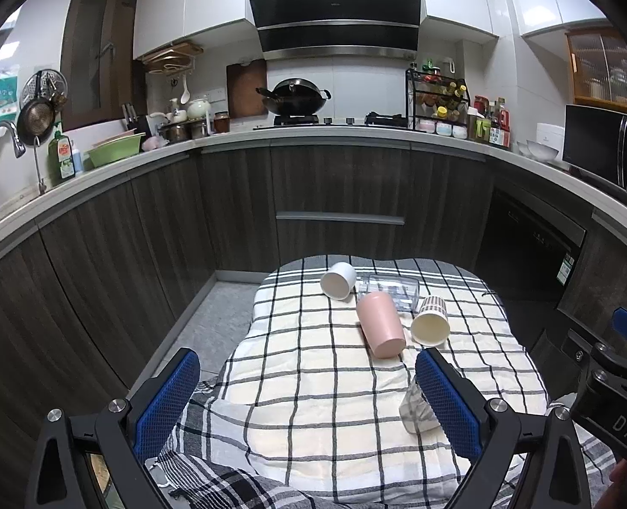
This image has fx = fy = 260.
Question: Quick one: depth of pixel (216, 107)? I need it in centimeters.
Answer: 149.9cm.

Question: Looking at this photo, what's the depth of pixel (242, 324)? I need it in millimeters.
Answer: 1192mm.

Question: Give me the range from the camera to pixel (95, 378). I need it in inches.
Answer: 21.5in.

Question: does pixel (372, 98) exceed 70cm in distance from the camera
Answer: Yep.

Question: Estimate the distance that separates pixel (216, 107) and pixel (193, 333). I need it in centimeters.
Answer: 144.3cm.

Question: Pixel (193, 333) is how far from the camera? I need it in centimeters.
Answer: 112.2cm.

